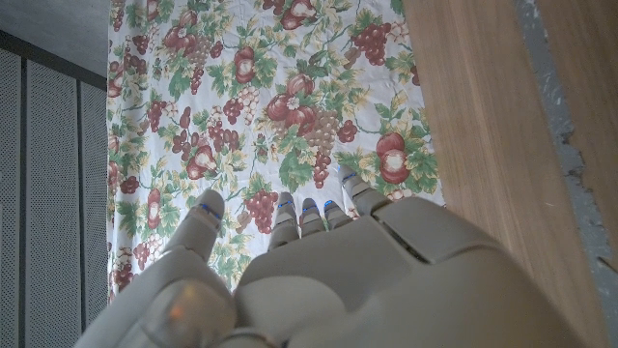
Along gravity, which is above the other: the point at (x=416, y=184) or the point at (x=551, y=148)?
the point at (x=416, y=184)
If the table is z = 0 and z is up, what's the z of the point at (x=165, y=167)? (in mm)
633 mm
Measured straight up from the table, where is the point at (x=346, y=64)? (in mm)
133 mm
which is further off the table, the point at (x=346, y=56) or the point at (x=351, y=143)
the point at (x=351, y=143)
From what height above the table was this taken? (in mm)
152 mm
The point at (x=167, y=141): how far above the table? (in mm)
625 mm
